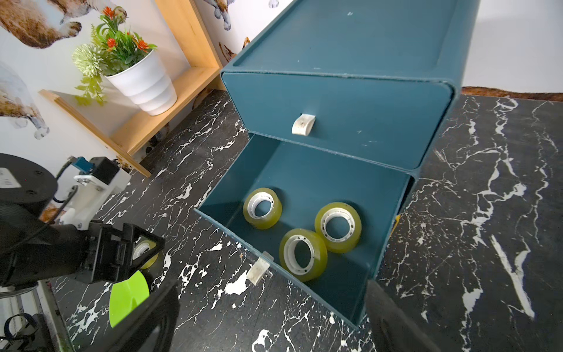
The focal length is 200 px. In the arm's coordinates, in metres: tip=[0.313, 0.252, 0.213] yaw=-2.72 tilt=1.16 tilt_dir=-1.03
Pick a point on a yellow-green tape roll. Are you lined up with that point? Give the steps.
Yellow-green tape roll: at (308, 273)
Where the gripper would land if lowered vertically: (317, 327)
Error right in the picture ≈ 0.005 m (measured in the arm's xy plane; from this camera angle, the point appears left of the landing spot)
Error up in the picture ≈ 0.034 m
Picture right, in the arm's axes = (cos(yaw), sin(yaw)) = (cos(-2.72), sin(-2.72)) = (-0.912, -0.409)
Picture up, in the arm's axes = (-sin(yaw), cos(yaw)) = (0.409, -0.912)
Move = error right * picture right + error up * picture up = 0.005 * (-0.912, -0.409) + 0.034 * (0.409, -0.912) = (0.009, -0.033) m
Goal = tip + move = (0.313, 0.252) + (0.009, -0.033) = (0.322, 0.219) m
Distance to move = sqrt(0.009^2 + (-0.033)^2) = 0.034 m
Lined up (within 0.02 m)? 0.034 >= 0.02, so no
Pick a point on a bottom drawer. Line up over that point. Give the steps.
Bottom drawer: at (311, 177)
Where the gripper would land if lowered vertically: (317, 327)
Error right in the picture ≈ 0.021 m (measured in the arm's xy plane; from this camera angle, the point appears left of the landing spot)
Error up in the picture ≈ 0.149 m
Picture right, in the arm's axes = (cos(yaw), sin(yaw)) = (cos(-2.72), sin(-2.72)) = (-0.912, -0.409)
Picture up, in the arm's axes = (-sin(yaw), cos(yaw)) = (0.409, -0.912)
Move = error right * picture right + error up * picture up = 0.021 * (-0.912, -0.409) + 0.149 * (0.409, -0.912) = (0.042, -0.144) m
Goal = tip + move = (0.313, 0.252) + (0.042, -0.144) = (0.355, 0.108) m
Distance to move = sqrt(0.042^2 + (-0.144)^2) = 0.150 m
Lined up before moving (within 0.02 m)? 0.150 >= 0.02, so no
